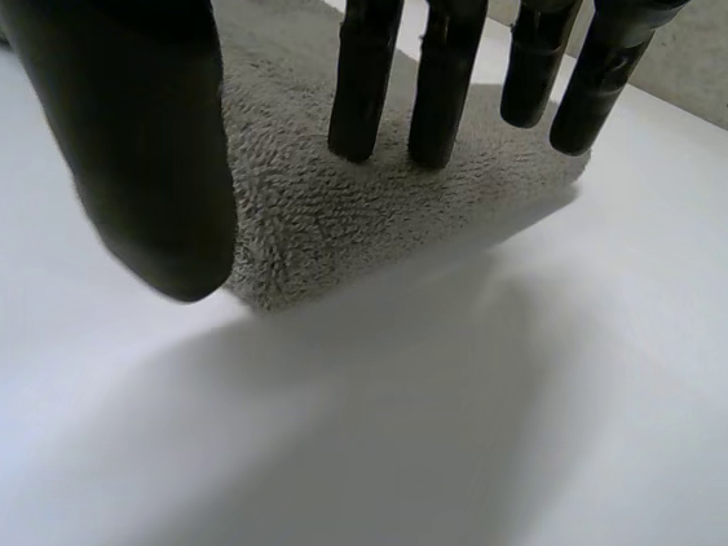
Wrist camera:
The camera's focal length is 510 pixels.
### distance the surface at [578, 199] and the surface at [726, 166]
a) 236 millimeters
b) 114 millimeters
a

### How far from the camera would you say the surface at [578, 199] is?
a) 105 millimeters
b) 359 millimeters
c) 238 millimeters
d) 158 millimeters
b

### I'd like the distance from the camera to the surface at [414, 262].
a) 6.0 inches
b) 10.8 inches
b

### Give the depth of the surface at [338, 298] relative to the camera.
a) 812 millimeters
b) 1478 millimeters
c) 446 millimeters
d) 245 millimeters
d

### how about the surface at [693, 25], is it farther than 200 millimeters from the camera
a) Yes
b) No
a

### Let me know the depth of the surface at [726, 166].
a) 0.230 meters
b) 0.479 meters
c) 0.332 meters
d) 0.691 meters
b

